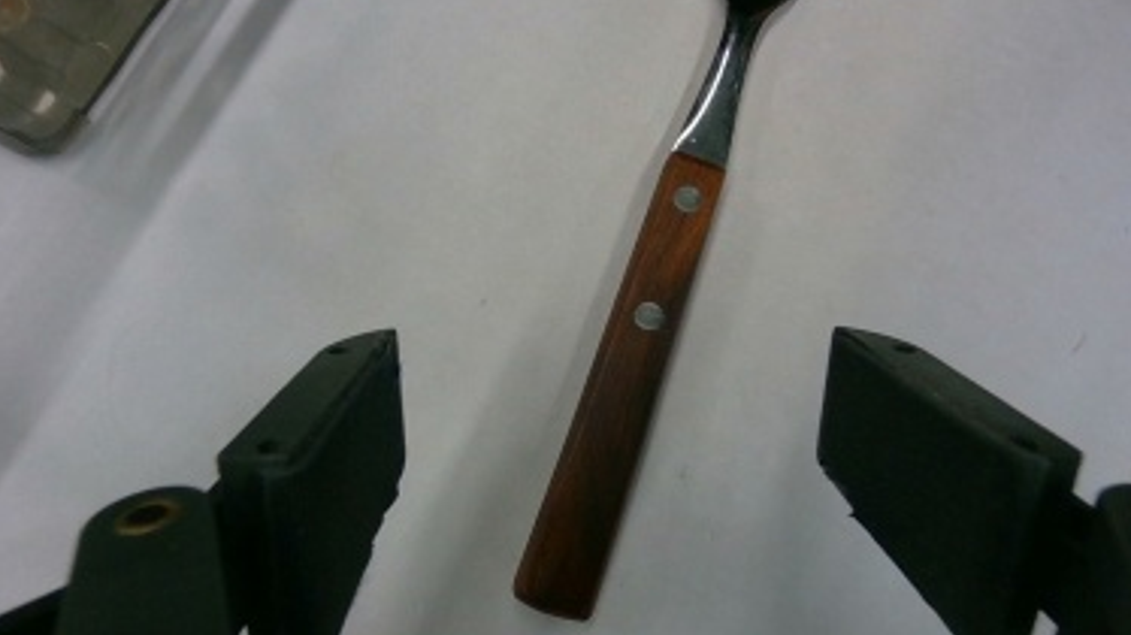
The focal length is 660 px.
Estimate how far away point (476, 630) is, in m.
0.13
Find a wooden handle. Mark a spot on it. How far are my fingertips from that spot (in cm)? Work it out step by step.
Where the fingertips would meet: at (617, 368), depth ≈ 11.4 cm
Wooden handle: at (579, 521), depth ≈ 12.9 cm
Ahead = object depth − fingertip depth = 12.9 − 11.4 = 1.5 cm
Right of the fingertips ≈ -0.6 cm
Down from the fingertips ≈ 3.1 cm
Distance = √(ahead² + right² + down²) = √(1.5² + (-0.6)² + 3.1²) = 3.5 cm
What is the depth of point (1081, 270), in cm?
14.8
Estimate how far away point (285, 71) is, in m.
0.15
